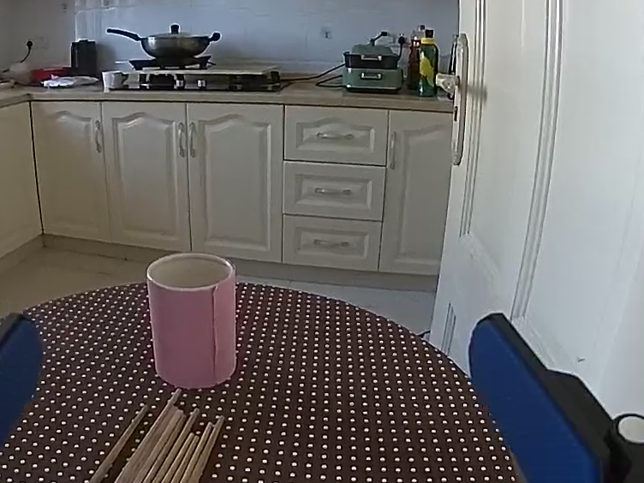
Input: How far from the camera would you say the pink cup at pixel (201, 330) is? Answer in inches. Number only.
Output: 16.5
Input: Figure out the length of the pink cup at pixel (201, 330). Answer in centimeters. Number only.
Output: 12.1
